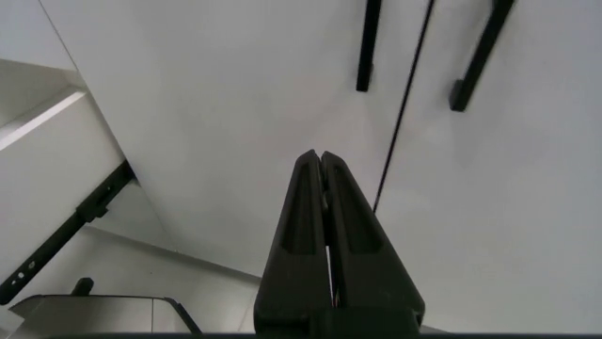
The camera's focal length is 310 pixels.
camera range gap pixel (118, 258) over the white cabinet door at (282, 122): 43 cm
pixel (282, 80) distance to camera: 29 cm
distance camera to pixel (218, 280): 72 cm
farther from camera (pixel (529, 212) vs pixel (492, 46)): pixel (529, 212)
farther from viewpoint pixel (563, 180) vs pixel (456, 91): pixel (563, 180)
